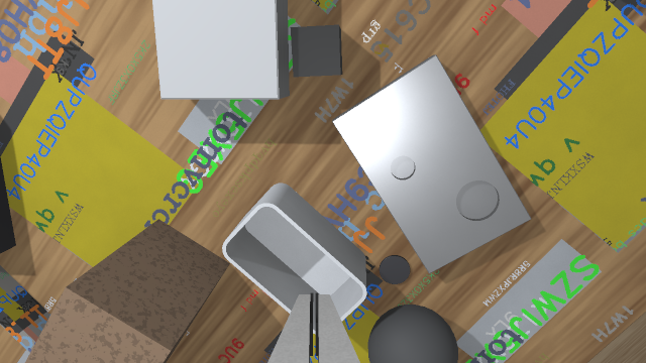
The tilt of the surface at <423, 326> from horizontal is 64°.
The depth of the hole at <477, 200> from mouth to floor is 0.4 cm.
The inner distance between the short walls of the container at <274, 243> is 7.9 cm.
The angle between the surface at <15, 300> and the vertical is 0°.
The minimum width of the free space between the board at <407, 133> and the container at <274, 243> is 3.2 cm.
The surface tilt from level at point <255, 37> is 0°.
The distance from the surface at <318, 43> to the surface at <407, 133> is 7.4 cm.
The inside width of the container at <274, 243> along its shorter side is 4.1 cm.
